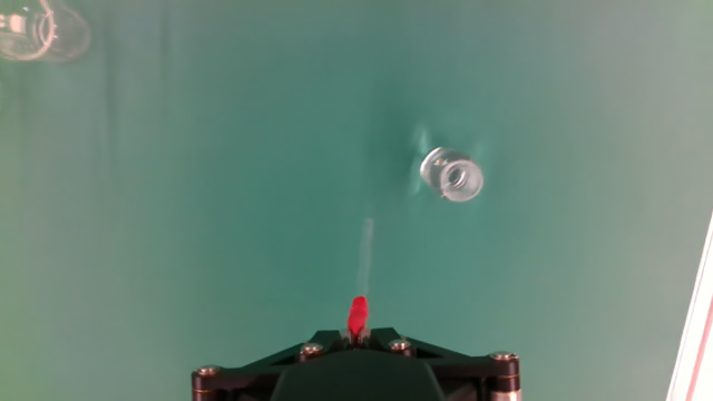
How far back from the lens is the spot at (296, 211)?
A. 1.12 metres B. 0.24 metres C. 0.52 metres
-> C
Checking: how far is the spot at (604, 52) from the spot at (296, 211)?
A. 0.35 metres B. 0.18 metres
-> A
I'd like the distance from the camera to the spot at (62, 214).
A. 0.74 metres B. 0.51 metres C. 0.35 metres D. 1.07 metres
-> B
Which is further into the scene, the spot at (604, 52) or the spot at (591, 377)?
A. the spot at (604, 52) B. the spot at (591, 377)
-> B
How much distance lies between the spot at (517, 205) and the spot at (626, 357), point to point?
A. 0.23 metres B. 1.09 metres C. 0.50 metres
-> A
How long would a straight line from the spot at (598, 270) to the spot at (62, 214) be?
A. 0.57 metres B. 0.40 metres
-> A
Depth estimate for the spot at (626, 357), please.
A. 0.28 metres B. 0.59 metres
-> B
